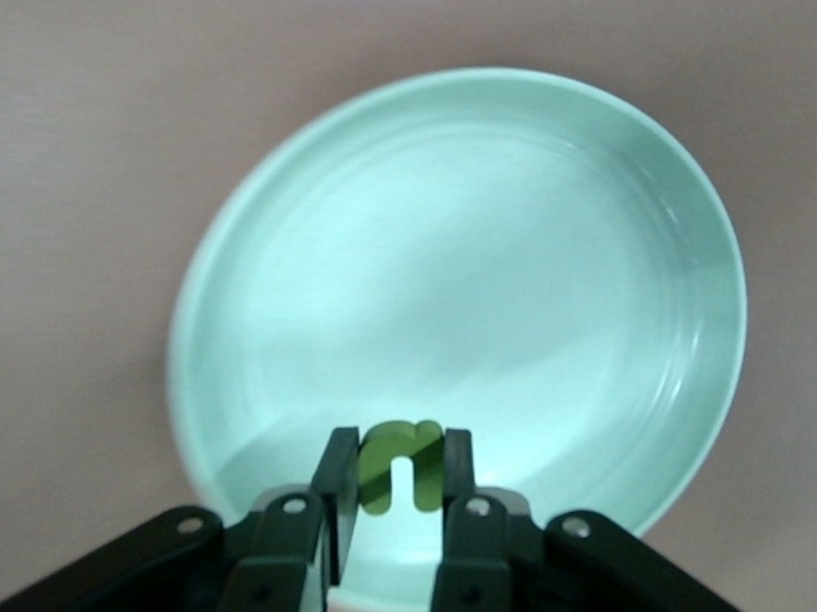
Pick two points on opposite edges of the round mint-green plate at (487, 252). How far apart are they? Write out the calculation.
Real size ≈ 19.2 cm
Opposite edges: (183, 290), (744, 306)
Size in the image = sqrt((744 - 183)^2 + (306 - 290)^2) = 561 px
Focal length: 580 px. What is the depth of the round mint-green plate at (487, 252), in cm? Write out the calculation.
Distance from the camera = focal length * real size / size in the image = 580 * 19.2 / 561 = 19.9 cm
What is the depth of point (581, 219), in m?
0.209
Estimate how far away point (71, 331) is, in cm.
19.1
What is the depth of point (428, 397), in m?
0.216
